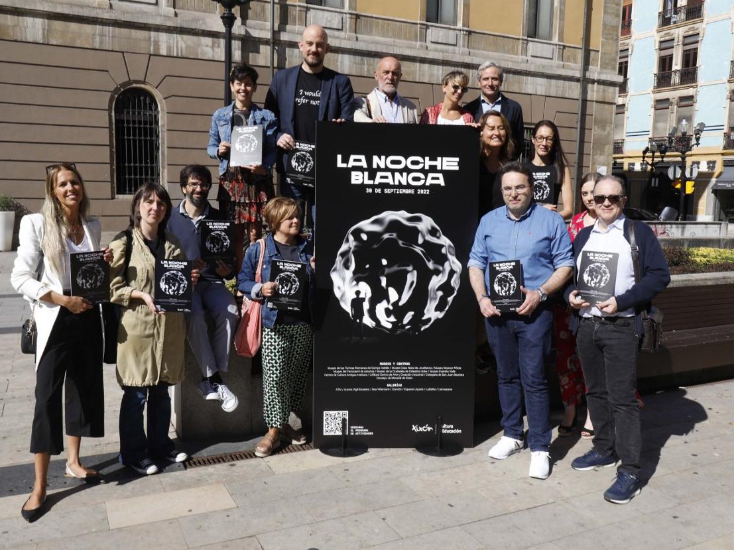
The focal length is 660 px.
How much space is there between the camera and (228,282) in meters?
6.06

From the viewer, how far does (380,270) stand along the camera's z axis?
4.81 meters

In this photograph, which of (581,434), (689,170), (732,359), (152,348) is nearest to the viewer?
(152,348)

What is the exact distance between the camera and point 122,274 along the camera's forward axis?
14.0 feet

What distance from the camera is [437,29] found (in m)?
21.7

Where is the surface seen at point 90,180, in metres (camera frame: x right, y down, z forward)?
(-7.47, -2.55, 17.71)

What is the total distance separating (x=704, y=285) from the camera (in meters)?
7.53

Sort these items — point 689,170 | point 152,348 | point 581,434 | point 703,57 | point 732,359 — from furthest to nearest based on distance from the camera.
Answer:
1. point 703,57
2. point 689,170
3. point 732,359
4. point 581,434
5. point 152,348

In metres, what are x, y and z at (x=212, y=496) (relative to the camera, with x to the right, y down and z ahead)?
(-0.98, 1.41, 4.16)

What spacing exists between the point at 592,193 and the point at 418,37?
59.1 ft

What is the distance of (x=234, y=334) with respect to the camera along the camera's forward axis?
16.0ft

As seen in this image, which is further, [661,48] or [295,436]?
[661,48]

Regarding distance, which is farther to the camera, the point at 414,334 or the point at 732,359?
the point at 732,359

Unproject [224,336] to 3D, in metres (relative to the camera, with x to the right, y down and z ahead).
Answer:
(-1.05, 0.45, 4.83)

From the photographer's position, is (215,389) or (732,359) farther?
(732,359)

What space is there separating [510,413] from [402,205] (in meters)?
1.74

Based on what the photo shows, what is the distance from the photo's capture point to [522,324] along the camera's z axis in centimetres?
457

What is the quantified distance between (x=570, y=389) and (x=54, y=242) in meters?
3.94

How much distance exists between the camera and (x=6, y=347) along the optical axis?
773 centimetres

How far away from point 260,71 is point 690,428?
653 inches

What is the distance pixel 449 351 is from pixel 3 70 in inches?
640

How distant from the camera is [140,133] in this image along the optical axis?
18400mm

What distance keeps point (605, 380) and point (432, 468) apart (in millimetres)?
1348
